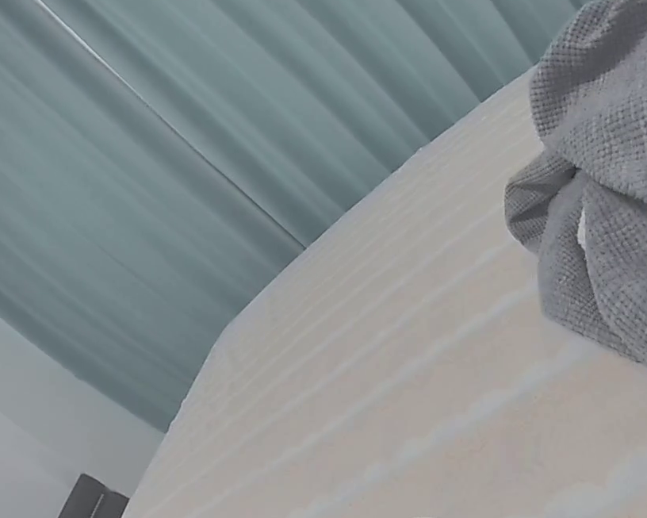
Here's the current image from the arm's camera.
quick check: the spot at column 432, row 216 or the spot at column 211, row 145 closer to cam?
The spot at column 432, row 216.

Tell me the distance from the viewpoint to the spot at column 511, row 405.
0.6 ft.

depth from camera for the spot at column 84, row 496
6.1 ft.

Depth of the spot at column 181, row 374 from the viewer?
7.3 ft.

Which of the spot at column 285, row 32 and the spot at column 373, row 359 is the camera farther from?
The spot at column 285, row 32.

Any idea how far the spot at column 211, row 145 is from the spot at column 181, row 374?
4.1 ft.

